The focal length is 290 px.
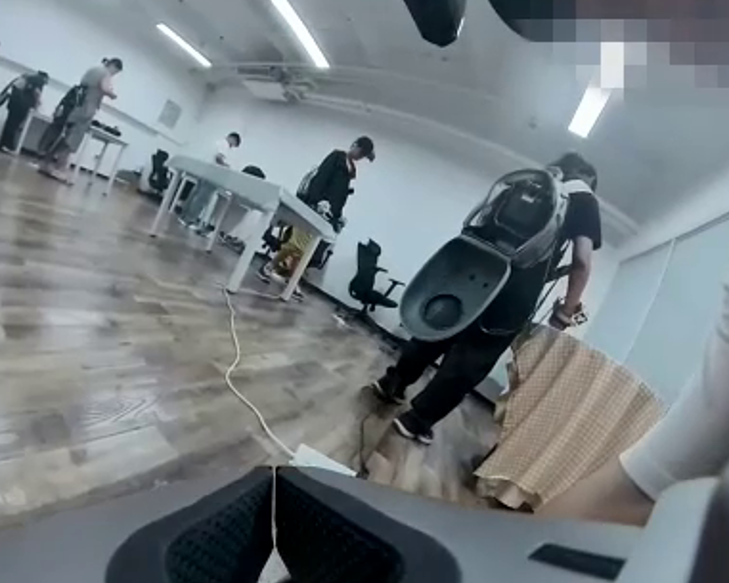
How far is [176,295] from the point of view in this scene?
3.875 feet

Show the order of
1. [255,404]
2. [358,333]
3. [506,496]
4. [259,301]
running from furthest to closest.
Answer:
[358,333] > [259,301] > [506,496] > [255,404]

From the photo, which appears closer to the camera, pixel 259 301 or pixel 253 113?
pixel 259 301

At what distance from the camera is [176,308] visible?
1.038m

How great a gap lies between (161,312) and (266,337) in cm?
57.3

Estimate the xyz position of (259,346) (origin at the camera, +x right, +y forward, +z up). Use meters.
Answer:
(-0.461, 1.210, -0.247)

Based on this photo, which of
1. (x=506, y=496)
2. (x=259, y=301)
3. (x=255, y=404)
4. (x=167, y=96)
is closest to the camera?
(x=255, y=404)

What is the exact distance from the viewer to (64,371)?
38.0 centimetres

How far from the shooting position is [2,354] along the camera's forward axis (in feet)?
0.916

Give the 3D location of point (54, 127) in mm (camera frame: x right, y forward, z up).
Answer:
(-3310, 1887, 2115)

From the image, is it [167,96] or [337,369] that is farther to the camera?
[167,96]

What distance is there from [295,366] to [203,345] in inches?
18.31

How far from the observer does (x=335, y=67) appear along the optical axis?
367.3 cm

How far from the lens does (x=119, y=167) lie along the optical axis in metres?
4.643

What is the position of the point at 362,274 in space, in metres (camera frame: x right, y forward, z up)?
(-0.021, 3.851, 0.225)

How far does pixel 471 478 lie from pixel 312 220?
6.320 ft

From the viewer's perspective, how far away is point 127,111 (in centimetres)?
420.5

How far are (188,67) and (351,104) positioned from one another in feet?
13.550

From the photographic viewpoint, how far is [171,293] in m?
1.151

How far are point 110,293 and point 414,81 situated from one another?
4.107 m

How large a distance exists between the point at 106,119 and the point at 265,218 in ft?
18.953

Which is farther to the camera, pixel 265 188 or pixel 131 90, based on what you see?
pixel 131 90

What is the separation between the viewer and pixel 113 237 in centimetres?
139.5
